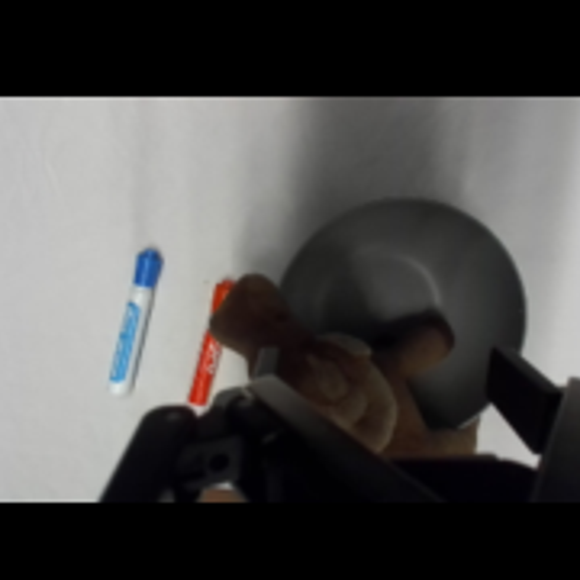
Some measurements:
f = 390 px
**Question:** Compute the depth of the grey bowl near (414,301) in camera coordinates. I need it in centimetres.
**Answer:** 32

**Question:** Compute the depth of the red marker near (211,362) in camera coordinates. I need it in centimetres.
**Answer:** 32

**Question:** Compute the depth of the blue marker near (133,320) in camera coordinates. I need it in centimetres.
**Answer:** 32

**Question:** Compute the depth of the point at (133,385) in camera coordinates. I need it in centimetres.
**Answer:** 34

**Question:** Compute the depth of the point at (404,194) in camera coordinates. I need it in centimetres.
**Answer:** 31

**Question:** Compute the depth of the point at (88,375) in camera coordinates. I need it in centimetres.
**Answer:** 34

